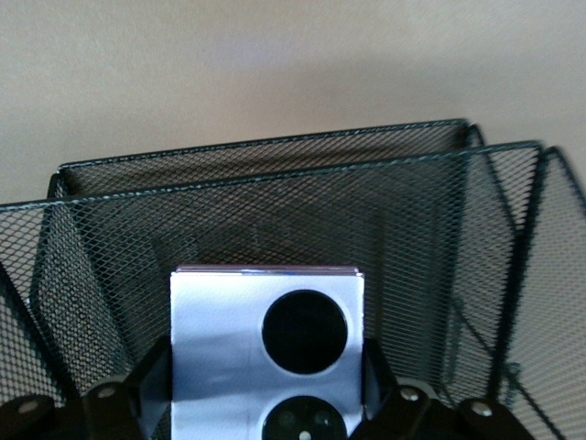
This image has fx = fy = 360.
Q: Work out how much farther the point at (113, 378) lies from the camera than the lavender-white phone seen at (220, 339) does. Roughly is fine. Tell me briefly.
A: About 8 cm further away.
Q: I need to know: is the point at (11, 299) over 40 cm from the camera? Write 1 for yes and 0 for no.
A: 0
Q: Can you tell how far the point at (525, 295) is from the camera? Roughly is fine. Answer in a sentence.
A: It's 18 cm away.
